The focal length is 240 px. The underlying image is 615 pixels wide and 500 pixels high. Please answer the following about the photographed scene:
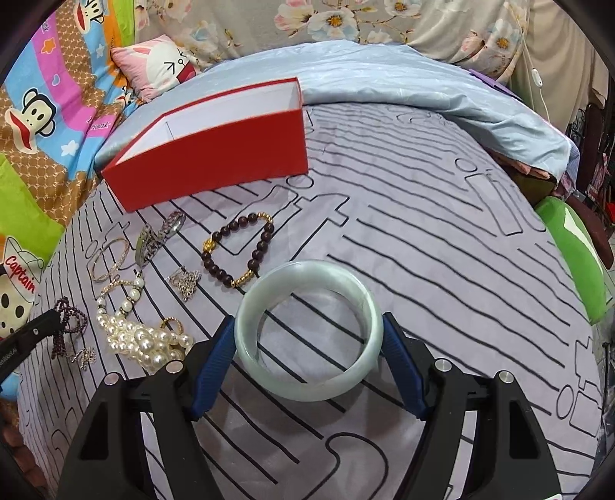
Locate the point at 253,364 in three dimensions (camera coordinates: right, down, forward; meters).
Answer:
(-0.023, 0.044, 0.092)

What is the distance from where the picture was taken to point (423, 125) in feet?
0.859

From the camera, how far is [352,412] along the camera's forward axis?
0.332ft

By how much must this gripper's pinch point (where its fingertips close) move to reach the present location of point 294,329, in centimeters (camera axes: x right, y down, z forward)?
(-0.9, 0.4, 0.3)

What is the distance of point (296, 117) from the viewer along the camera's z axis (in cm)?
16.6

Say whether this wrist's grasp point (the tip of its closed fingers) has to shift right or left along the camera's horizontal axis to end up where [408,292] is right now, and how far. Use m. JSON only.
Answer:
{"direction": "right", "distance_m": 0.059}

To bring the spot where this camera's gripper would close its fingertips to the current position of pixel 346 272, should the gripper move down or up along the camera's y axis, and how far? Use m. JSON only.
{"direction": "up", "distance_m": 0.030}

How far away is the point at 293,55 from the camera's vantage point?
0.686 metres

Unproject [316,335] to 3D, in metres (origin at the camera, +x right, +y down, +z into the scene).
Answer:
(0.005, 0.043, 0.129)

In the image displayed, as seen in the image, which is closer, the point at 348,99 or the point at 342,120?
the point at 342,120

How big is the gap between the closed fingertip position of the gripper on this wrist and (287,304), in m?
0.021

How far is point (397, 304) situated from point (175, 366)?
0.388 ft

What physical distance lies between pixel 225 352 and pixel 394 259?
0.115 meters

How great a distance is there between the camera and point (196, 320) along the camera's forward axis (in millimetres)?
141

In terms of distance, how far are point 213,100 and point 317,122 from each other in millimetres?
164

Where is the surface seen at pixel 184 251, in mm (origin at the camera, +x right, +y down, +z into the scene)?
(-103, -6, 178)

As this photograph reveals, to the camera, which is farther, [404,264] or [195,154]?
[195,154]

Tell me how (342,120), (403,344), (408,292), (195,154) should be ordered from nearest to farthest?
(403,344)
(408,292)
(195,154)
(342,120)

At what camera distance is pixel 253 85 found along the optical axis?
0.272 metres

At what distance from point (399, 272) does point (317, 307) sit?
0.057 metres

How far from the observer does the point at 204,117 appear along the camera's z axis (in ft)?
0.987

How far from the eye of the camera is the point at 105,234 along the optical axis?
0.210 metres

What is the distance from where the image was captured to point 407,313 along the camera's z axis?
0.418 feet

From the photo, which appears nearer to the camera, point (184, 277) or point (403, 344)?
point (403, 344)

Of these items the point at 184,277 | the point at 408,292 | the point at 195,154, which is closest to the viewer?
the point at 408,292

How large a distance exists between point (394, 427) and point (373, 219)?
5.45 inches

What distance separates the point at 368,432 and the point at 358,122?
32.9cm
